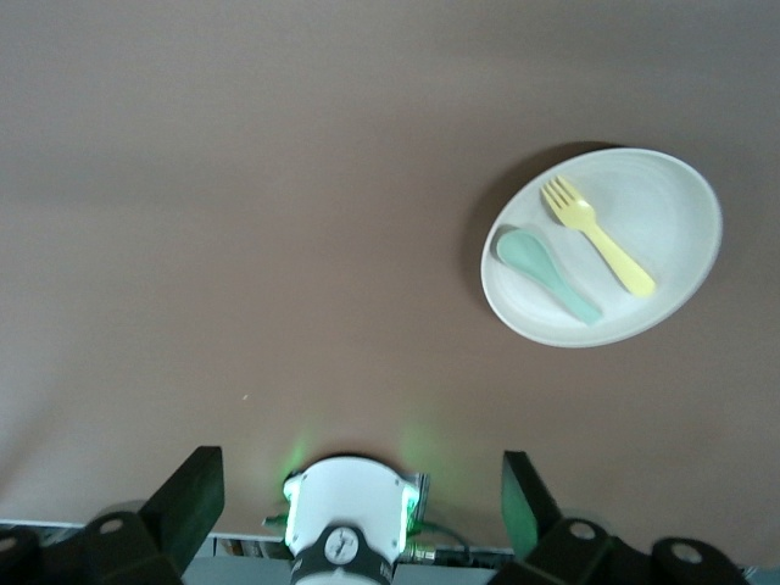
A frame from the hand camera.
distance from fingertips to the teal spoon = 0.304 meters.
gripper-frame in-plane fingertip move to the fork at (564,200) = 0.154 meters to the right, then 0.123 meters up.
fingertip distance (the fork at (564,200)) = 0.314 meters.
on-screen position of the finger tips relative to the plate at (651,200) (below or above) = Below.
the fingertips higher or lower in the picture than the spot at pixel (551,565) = Higher.
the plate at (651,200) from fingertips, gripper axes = 0.229 meters to the right, then 0.124 meters up, then 0.246 meters forward.
